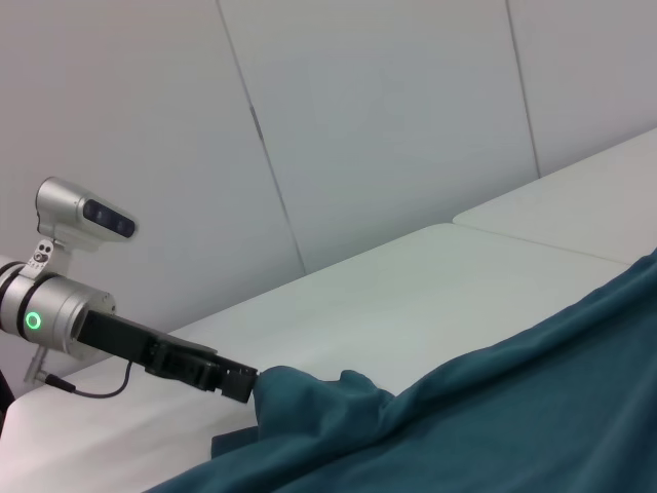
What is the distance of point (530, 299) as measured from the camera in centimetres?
57.1

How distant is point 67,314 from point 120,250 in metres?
0.318

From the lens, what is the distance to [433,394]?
45.0 cm

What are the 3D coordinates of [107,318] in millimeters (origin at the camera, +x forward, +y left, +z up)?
(481, 174, -53)

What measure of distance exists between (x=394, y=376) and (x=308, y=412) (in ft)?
0.339

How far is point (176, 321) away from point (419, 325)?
0.370 m

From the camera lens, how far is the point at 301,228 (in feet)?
2.815

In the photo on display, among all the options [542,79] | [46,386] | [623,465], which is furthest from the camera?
[542,79]

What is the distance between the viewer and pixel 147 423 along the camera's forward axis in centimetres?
56.7

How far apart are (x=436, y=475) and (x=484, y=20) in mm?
700

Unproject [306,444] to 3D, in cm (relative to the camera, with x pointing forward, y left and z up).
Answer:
(41.8, 1.9, -13.0)

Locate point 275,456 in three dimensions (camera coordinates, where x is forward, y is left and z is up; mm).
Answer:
(413, 39, -136)

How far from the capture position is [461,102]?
2.959ft

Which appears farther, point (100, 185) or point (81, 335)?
point (100, 185)

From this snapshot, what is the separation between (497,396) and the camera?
437 mm

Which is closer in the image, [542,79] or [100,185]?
[100,185]

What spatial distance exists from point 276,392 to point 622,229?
420 millimetres

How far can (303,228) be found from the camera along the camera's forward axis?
33.80 inches

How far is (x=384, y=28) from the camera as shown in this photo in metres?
0.836

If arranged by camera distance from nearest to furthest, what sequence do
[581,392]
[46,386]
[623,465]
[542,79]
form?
[623,465], [581,392], [46,386], [542,79]

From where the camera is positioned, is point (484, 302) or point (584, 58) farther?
point (584, 58)

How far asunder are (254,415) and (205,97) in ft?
1.378

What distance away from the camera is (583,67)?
96.2 centimetres
